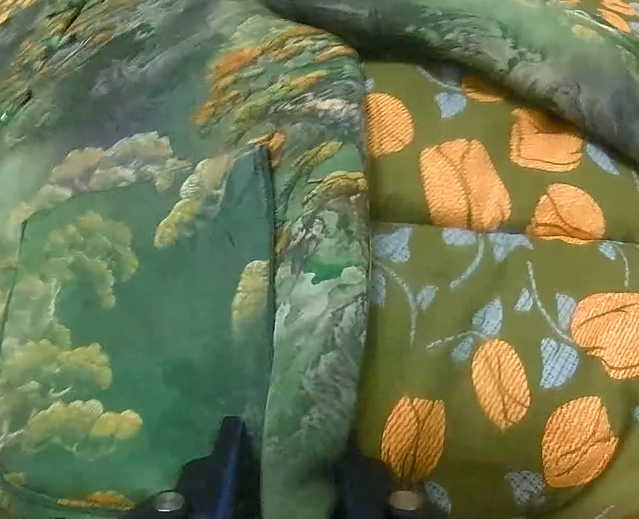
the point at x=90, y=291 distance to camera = 6 in
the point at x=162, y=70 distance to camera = 8 in
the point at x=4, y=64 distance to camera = 11 in
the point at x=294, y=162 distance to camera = 6 in
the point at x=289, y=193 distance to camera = 6 in
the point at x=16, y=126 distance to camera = 9 in
